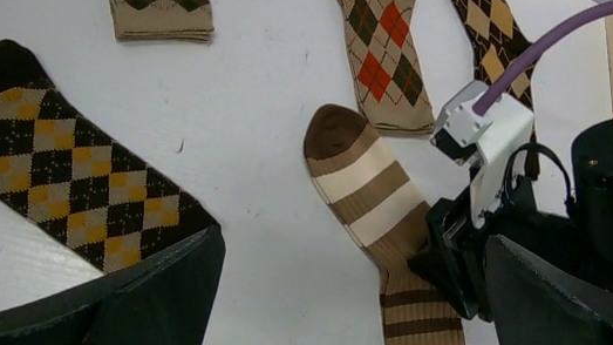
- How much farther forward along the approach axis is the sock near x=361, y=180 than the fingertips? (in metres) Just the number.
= 0.183
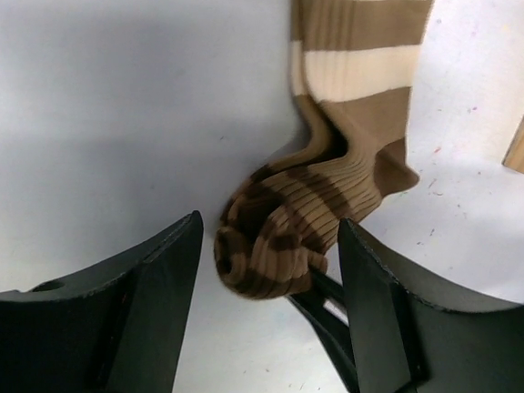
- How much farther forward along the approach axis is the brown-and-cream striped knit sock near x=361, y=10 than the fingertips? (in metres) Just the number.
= 0.082
